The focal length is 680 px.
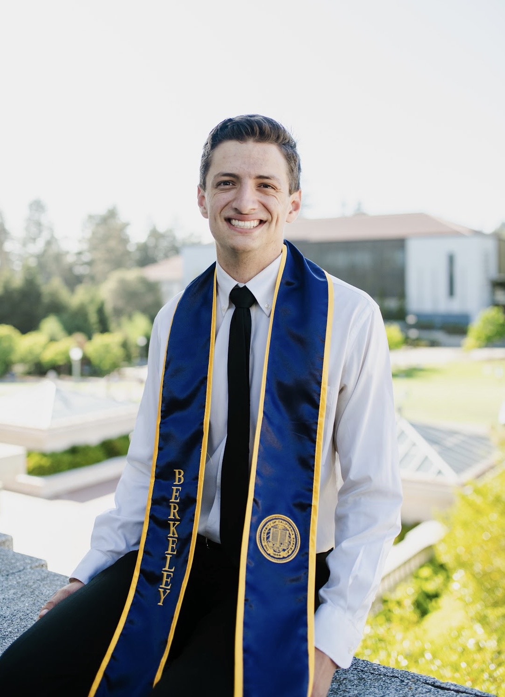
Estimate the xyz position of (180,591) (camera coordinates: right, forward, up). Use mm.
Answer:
(-162, 1536, -546)

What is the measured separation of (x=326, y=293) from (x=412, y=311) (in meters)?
41.3

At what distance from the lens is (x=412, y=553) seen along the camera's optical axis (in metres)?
7.13

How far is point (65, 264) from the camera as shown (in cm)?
4709

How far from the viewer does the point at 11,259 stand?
46.9m

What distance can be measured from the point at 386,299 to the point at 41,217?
24.2 metres

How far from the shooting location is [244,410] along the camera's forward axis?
5.11 ft

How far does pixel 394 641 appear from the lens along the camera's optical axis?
433 cm

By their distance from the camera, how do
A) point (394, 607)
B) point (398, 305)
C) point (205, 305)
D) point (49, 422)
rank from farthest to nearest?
point (398, 305) > point (49, 422) > point (394, 607) > point (205, 305)

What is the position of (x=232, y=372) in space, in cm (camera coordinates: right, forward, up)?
(-5, 159, -5)

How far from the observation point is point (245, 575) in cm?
138

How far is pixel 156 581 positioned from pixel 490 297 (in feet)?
140

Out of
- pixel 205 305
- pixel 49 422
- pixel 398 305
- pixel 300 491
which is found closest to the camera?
pixel 300 491

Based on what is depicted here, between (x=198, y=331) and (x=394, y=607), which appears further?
(x=394, y=607)

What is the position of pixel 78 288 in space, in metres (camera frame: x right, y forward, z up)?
(-9.71, 38.06, 3.36)

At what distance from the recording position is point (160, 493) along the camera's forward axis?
164 centimetres

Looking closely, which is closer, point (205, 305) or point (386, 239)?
point (205, 305)

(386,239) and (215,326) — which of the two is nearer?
(215,326)

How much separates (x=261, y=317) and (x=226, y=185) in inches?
12.7

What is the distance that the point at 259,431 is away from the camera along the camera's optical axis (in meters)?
1.49

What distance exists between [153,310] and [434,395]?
1747cm

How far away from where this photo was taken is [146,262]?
168 feet

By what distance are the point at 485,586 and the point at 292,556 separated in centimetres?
425
